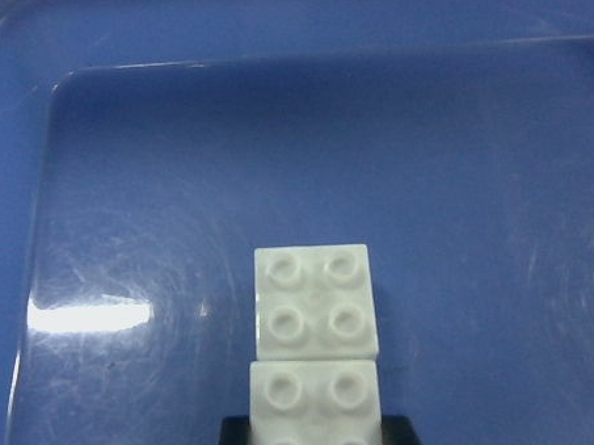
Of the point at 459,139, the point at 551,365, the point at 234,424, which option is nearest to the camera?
the point at 234,424

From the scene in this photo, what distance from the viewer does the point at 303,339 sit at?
0.521ft

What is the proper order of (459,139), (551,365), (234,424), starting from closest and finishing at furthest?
(234,424), (551,365), (459,139)

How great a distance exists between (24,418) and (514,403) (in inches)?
5.44

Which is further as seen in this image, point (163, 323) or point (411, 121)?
point (411, 121)

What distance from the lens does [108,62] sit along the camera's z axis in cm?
22.8

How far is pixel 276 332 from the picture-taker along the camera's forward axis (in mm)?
159

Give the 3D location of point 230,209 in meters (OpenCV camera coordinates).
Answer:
(-0.022, -0.004, 0.201)

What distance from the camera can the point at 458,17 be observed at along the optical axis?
0.750 feet

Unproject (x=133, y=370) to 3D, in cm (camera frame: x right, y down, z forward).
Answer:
(-4.8, 4.3, 17.5)

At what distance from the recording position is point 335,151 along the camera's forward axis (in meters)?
0.212

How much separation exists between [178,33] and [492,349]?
0.503 feet

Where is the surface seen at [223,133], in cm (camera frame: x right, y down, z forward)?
(-2.6, -3.2, 21.6)

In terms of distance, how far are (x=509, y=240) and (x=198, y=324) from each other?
10.1 cm

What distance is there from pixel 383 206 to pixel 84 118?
0.112 meters

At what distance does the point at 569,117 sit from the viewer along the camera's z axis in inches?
8.62

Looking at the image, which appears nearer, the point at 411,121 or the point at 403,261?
the point at 403,261

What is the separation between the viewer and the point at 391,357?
6.97 inches

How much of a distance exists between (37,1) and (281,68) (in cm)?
8.9

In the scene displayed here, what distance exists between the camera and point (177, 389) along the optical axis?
6.78 inches

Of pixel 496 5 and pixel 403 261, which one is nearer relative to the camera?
pixel 403 261

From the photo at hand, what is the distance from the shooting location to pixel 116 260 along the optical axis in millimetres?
192

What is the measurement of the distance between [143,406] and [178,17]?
135mm
